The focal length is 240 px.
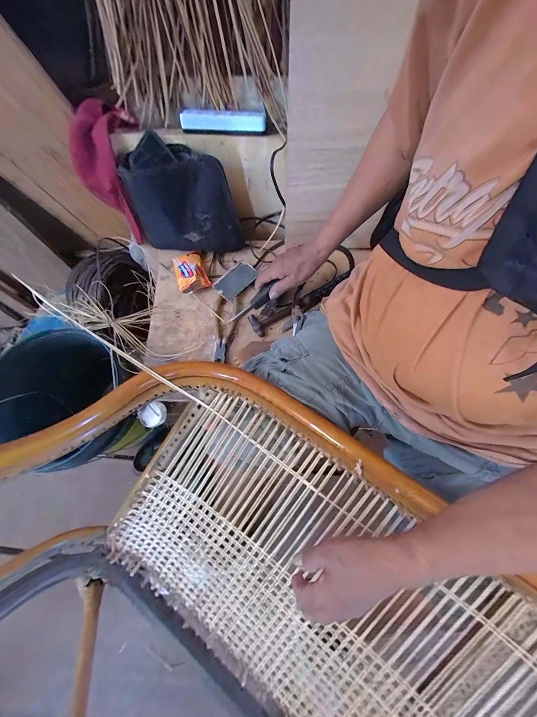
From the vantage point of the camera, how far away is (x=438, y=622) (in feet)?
1.01

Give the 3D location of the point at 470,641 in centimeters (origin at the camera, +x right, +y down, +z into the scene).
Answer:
(25.4, 35.5, 29.7)

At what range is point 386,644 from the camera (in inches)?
12.63

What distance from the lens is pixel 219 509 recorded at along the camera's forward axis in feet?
1.26

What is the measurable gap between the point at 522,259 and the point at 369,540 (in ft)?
0.97

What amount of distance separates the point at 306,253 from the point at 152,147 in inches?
14.39

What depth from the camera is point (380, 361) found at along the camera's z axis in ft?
1.00

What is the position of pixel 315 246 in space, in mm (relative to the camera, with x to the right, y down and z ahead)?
(80, -190, 402)

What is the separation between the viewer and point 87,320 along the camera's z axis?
22.43 inches

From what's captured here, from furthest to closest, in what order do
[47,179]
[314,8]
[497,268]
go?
1. [47,179]
2. [314,8]
3. [497,268]

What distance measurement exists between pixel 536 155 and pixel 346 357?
252 millimetres

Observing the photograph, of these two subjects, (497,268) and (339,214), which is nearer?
(497,268)

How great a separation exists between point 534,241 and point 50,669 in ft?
3.95

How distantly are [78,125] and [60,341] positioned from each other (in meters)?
0.45

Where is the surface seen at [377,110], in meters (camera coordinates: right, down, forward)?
(0.182, -0.412, 0.393)

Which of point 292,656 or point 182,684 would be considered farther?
point 182,684

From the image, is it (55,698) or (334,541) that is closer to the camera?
(334,541)

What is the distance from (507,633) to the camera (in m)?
0.29

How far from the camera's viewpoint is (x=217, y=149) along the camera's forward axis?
0.48m

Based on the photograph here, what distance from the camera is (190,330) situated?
52.1 cm

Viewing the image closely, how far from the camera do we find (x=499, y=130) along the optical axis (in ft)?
0.47

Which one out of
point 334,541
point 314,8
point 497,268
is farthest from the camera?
point 314,8

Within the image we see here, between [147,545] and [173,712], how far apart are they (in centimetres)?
52.6
